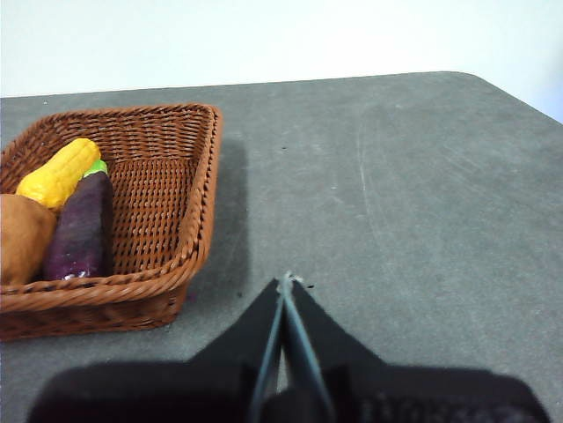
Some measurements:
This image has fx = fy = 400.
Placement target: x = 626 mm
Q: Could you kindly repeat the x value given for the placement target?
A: 626 mm
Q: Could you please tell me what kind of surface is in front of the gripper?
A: A dark grey tabletop
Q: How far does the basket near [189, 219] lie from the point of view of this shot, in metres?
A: About 0.271 m.
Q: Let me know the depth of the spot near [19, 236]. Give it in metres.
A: About 0.249 m.
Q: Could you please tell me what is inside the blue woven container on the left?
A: The woven container is actually brown, and it holds a yellow item, a dark purple item and a rounded brown item.
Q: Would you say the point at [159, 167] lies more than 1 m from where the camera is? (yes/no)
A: No.
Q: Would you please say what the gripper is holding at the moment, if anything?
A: The gripper does not appear to be holding anything.
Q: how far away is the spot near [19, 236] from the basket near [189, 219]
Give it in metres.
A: About 0.103 m.
